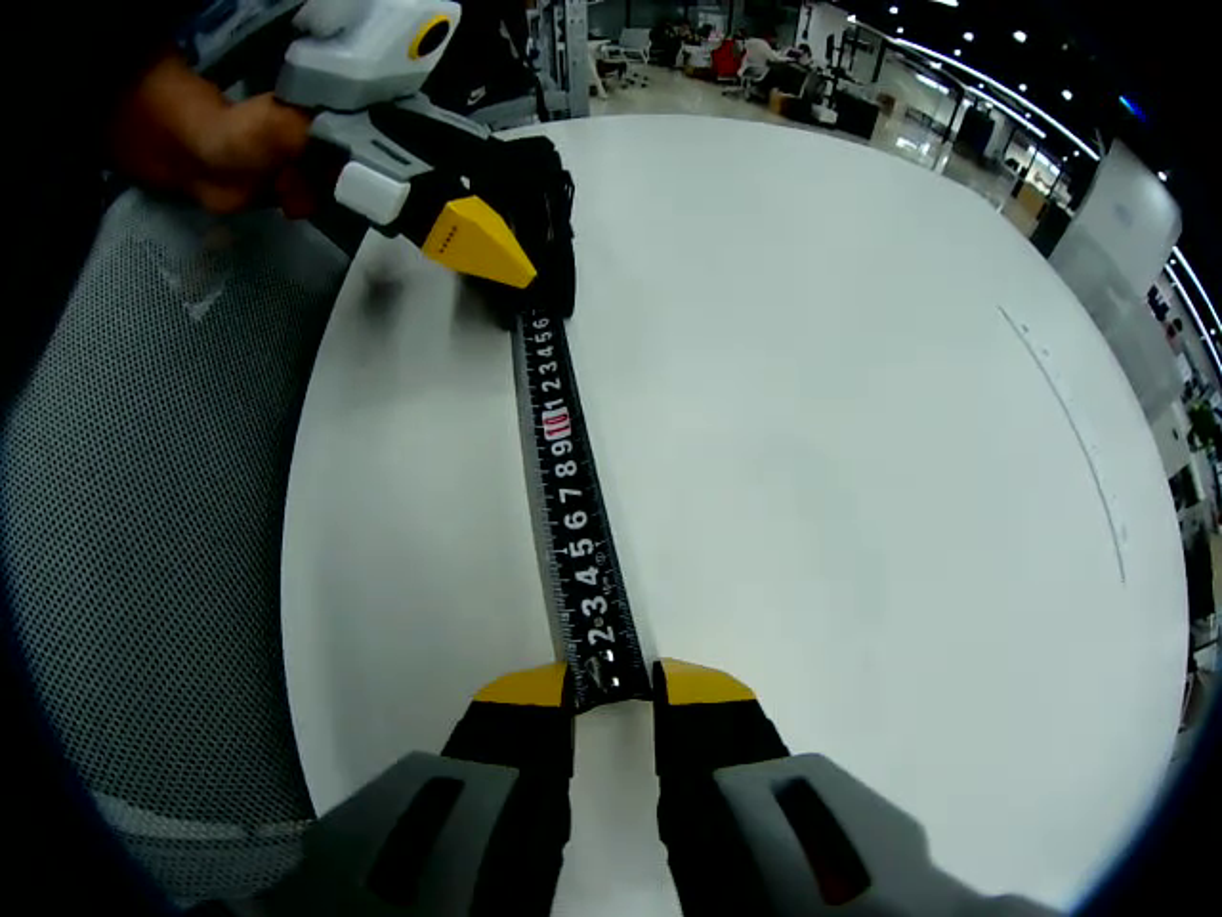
(1) Quick check: width of the tape measure?
Solution: 2.4 centimeters.
(2) From this vantage point, how far off is the tape measure?
Solution: 12.5 centimeters.
